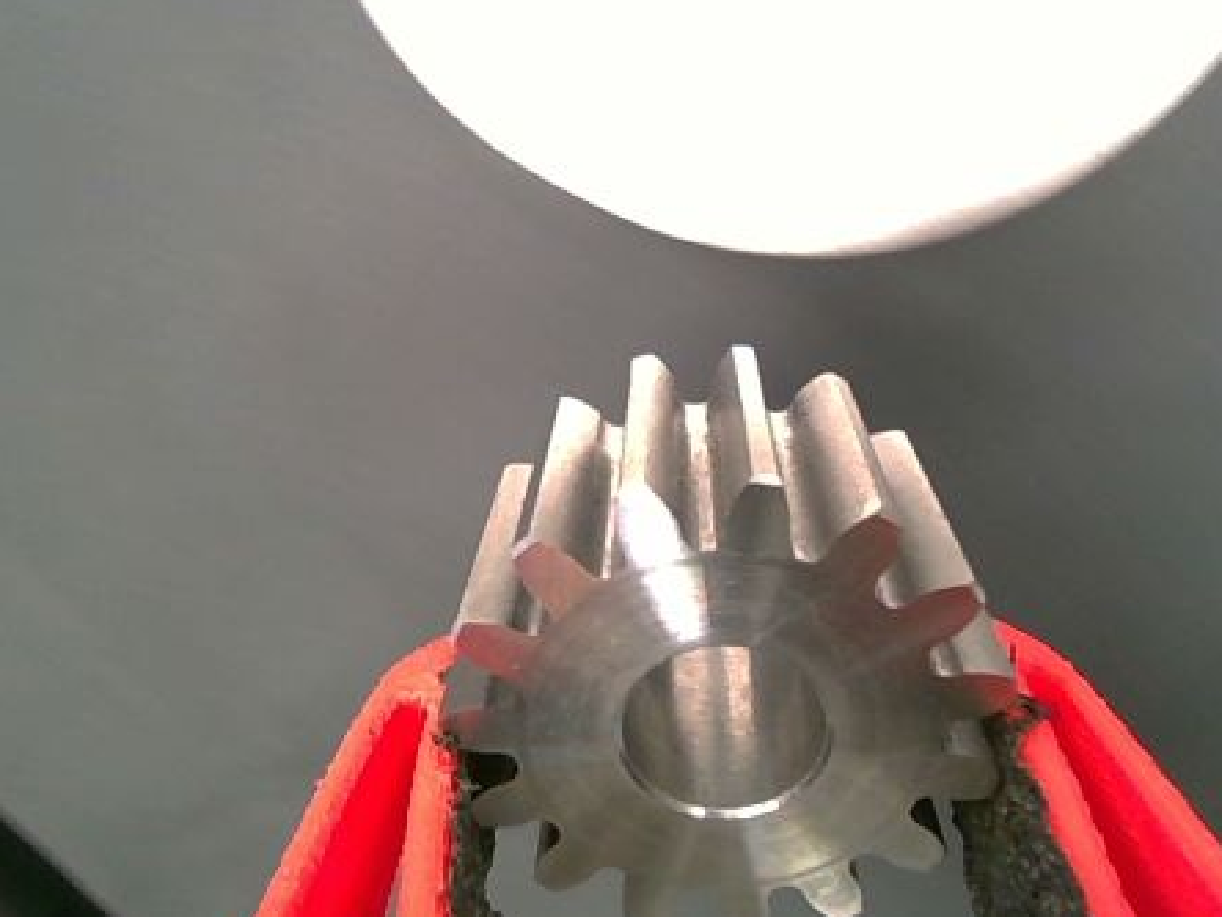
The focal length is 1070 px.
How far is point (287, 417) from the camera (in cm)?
19.4
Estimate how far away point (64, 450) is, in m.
0.207
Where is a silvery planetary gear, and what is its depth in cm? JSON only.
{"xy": [730, 637], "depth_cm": 7.4}
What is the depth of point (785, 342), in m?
0.170
